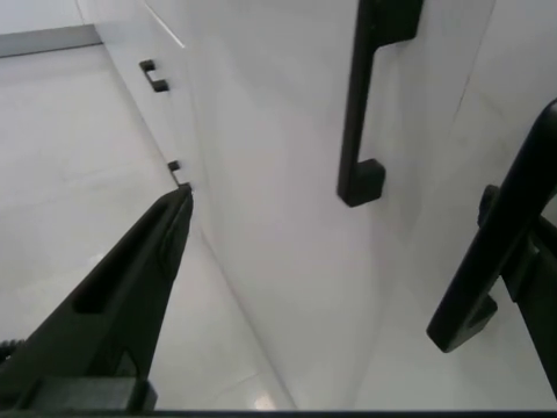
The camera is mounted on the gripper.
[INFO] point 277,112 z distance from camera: 27.5cm
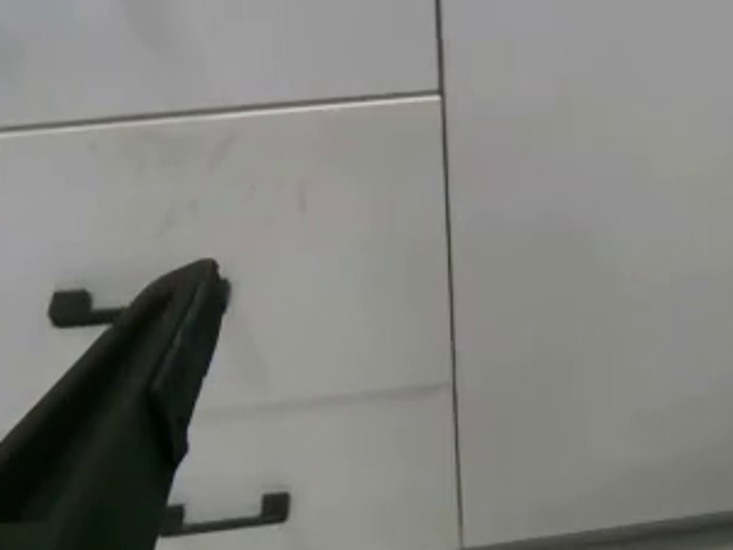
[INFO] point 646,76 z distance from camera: 42.2cm
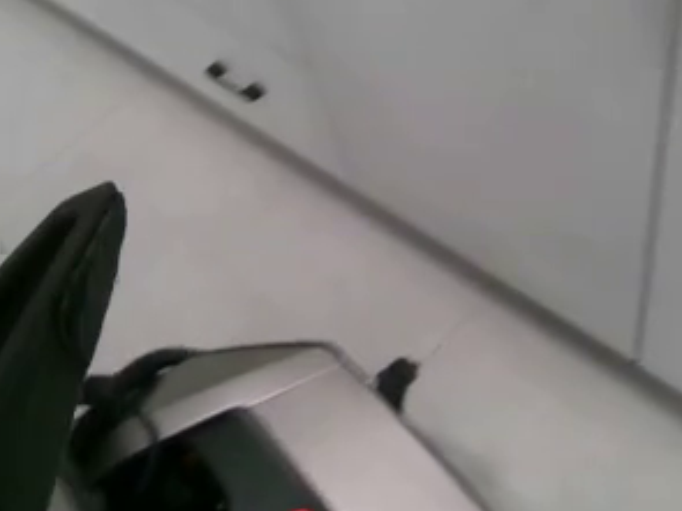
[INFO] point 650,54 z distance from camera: 44.9cm
